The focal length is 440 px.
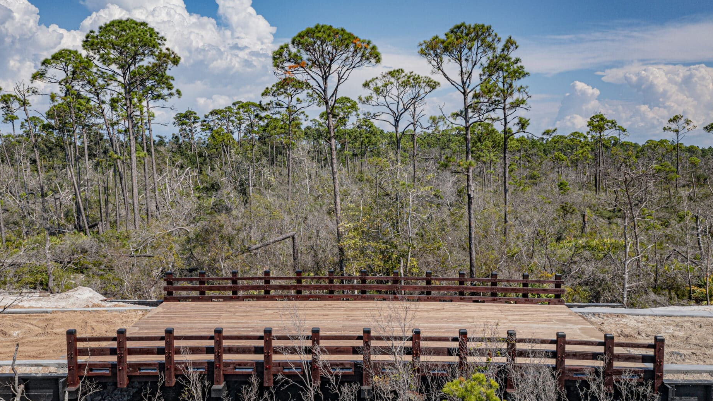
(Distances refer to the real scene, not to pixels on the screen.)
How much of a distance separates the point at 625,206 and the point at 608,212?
69.2ft

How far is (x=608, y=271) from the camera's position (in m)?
21.6

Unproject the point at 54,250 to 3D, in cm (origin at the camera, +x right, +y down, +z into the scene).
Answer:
(-1651, 274, 2366)

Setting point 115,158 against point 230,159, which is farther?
point 230,159

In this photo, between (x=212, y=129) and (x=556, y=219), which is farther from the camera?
(x=212, y=129)

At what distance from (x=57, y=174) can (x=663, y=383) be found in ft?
185

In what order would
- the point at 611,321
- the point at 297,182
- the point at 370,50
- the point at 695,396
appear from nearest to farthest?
the point at 695,396, the point at 611,321, the point at 370,50, the point at 297,182

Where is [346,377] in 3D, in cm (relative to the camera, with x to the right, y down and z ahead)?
(-24, 408, 1011)

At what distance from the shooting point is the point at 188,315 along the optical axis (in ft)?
43.2

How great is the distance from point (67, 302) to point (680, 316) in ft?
69.9

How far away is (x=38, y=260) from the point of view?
21133mm

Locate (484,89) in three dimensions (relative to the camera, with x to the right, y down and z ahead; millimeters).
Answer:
(6575, -5717, 22709)

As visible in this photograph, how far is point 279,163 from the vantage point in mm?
59148

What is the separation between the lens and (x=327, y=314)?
13.2 m

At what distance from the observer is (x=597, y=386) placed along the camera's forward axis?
32.2 ft

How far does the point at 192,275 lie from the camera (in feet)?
72.9

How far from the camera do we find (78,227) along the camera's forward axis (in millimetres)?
38097

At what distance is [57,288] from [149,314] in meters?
9.86

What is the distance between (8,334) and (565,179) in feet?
176

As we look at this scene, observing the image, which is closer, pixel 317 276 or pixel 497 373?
pixel 497 373

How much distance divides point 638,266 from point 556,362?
14897 millimetres

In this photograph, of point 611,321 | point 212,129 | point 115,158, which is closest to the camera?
point 611,321

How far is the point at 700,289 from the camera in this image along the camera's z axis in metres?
20.4
